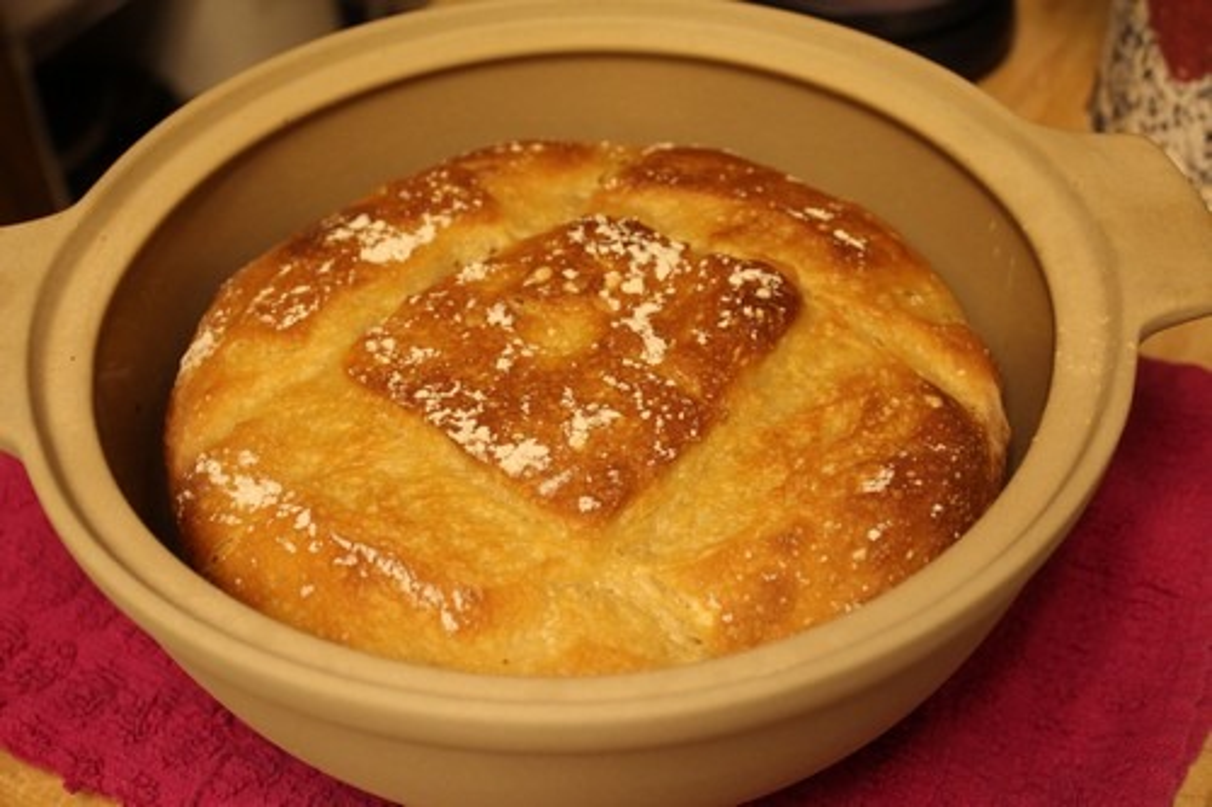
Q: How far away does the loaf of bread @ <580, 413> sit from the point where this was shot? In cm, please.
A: Along the camera's viewing axis, the loaf of bread @ <580, 413> is 56.5 cm out.
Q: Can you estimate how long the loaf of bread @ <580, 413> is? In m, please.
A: The longest side of the loaf of bread @ <580, 413> is approximately 0.225 m.
